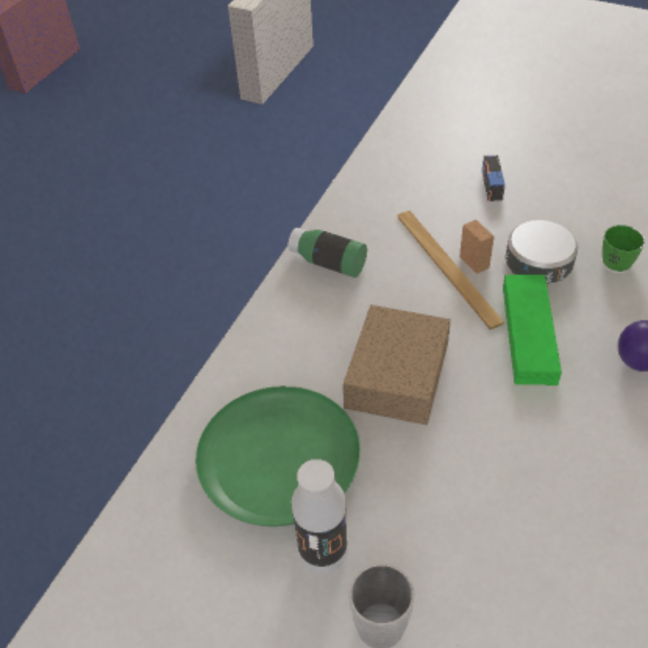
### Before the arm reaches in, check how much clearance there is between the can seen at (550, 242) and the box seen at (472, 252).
~2 cm.

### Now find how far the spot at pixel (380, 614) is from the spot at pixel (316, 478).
~15 cm.

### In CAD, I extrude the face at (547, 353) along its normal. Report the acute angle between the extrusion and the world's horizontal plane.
~90°.

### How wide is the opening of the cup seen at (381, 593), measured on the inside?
~5 cm.

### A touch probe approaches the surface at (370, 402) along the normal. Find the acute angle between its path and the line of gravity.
~90°.

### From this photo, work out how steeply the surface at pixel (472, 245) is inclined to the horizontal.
~89°.

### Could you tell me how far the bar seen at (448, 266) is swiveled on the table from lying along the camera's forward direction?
~22°.

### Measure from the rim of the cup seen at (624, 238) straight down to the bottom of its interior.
~4 cm.

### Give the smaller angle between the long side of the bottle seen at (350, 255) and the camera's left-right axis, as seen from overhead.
~27°.

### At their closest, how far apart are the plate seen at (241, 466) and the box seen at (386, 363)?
~1 cm.

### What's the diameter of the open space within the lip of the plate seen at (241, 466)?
~16 cm.

